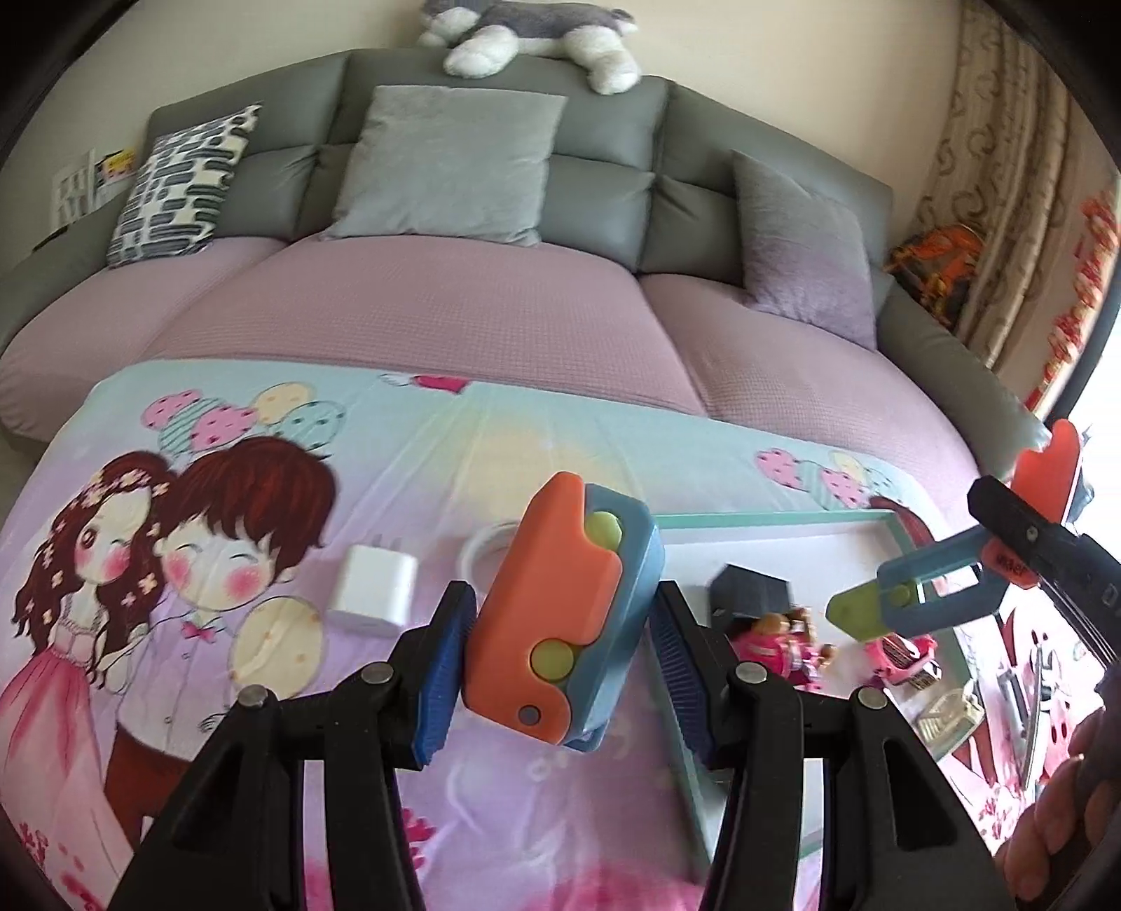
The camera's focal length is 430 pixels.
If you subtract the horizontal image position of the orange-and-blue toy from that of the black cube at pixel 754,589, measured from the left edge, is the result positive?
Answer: yes
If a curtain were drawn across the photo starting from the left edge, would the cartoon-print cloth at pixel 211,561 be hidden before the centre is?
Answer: yes
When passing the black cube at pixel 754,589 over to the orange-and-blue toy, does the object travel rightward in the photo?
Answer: no
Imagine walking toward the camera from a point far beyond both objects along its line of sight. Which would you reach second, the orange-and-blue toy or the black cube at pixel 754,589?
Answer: the orange-and-blue toy
